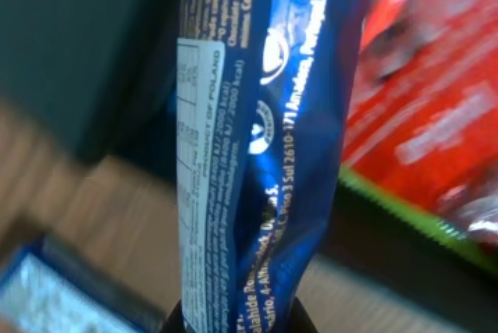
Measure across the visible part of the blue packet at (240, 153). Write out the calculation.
True size ≈ 2.4 cm
Endpoints: (177, 149), (338, 161)
Size in the image = √((338 - 177)² + (161 - 149)²) = 161 px
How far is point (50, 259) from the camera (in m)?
0.200
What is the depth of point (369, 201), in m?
0.171
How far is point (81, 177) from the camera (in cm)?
20.2
